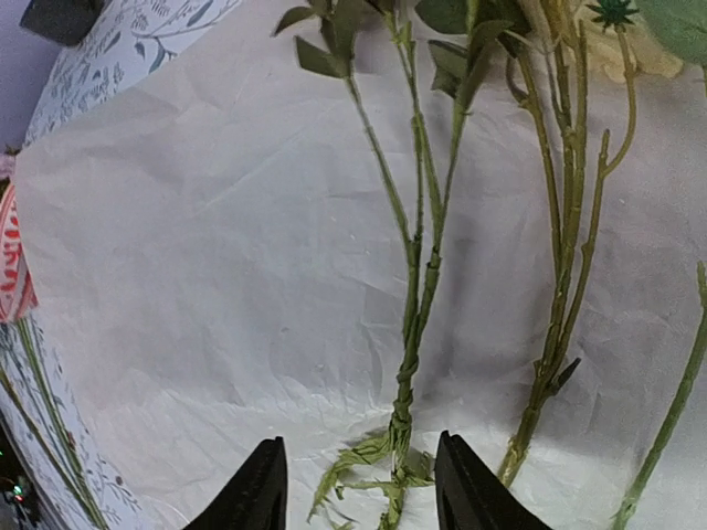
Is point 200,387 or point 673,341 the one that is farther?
point 200,387

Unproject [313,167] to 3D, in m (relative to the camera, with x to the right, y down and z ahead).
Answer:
(-0.019, -0.042, 0.162)

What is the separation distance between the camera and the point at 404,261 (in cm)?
14.2

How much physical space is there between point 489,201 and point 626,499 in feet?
0.419

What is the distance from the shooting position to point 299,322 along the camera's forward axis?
0.154m

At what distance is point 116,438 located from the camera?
0.174 metres

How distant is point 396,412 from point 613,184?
11.6 cm

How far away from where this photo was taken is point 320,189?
16.0cm

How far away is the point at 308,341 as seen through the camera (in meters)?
0.151

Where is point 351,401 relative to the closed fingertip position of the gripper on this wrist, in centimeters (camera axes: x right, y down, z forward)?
(-0.3, 0.2, 4.9)

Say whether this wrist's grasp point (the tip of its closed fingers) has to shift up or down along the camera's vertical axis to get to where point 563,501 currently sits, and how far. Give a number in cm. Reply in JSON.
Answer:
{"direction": "down", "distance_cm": 3.7}

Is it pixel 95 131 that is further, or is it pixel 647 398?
pixel 95 131

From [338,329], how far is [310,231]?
43 mm

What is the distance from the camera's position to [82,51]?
322 millimetres

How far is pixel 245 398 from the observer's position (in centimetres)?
15.7

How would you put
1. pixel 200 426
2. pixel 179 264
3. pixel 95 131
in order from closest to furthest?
pixel 200 426 → pixel 179 264 → pixel 95 131

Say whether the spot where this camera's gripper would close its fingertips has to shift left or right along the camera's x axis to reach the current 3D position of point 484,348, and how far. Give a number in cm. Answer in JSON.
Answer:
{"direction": "right", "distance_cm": 4.4}

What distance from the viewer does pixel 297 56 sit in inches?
6.67

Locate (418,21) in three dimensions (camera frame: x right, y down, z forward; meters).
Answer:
(0.029, -0.111, 0.148)

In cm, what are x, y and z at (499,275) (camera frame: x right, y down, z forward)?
(5.1, 0.4, 12.7)

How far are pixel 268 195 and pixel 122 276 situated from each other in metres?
0.106

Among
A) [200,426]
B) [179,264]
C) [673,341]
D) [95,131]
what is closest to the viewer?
[673,341]

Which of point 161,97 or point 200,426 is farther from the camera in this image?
point 161,97

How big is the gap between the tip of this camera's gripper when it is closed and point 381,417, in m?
0.045

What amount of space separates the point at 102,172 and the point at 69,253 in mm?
56

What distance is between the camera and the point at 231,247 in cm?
17.3

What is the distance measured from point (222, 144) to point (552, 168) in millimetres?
160
